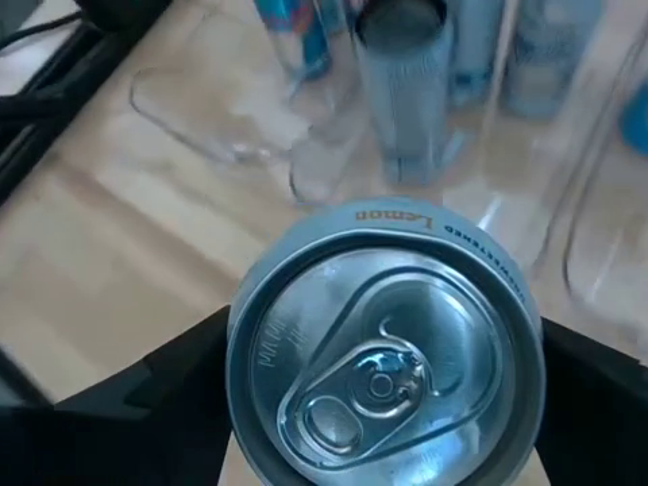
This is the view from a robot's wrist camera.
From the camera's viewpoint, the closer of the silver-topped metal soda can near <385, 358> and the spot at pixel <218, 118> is the silver-topped metal soda can near <385, 358>.
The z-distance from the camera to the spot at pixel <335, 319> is 8.4 centimeters.
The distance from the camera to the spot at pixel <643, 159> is 34.7 centimeters.
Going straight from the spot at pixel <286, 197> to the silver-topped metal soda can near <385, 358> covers 34.1 centimeters.
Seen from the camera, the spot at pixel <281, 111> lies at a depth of 45.0 centimeters.
